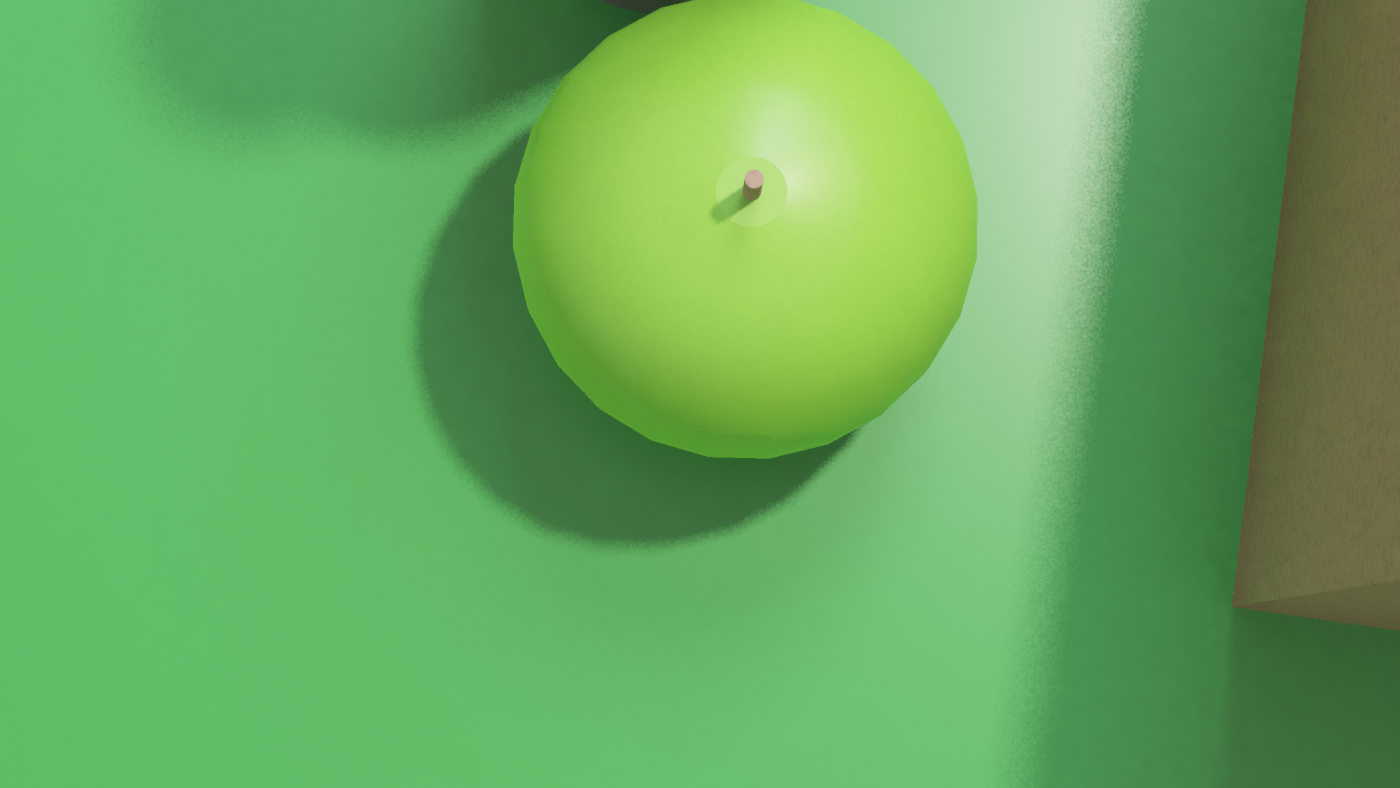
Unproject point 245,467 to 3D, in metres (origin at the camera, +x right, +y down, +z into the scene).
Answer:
(-0.069, 0.011, 0.466)

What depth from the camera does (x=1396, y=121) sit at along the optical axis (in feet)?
1.308

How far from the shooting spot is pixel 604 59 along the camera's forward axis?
426 mm

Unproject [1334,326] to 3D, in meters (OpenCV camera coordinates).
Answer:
(0.086, -0.009, 0.419)

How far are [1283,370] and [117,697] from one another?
0.590 feet

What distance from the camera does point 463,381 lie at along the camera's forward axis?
0.468 m

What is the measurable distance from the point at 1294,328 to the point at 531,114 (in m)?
0.119

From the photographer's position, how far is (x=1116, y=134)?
473 mm

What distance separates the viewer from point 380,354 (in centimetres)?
46.8

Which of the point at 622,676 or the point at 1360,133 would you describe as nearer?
the point at 1360,133

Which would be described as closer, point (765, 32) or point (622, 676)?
point (765, 32)

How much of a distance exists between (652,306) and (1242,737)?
0.120 meters

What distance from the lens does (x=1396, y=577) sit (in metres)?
0.363

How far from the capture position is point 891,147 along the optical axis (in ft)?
1.363

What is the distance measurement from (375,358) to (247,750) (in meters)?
0.062

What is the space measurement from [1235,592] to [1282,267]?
4.9 centimetres

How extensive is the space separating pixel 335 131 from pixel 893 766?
128 millimetres

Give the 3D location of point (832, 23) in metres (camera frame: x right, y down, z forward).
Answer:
(0.018, -0.051, 0.426)

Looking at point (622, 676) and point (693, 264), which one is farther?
point (622, 676)

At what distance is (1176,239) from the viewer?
0.471 meters

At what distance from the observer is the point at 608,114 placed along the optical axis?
0.417m
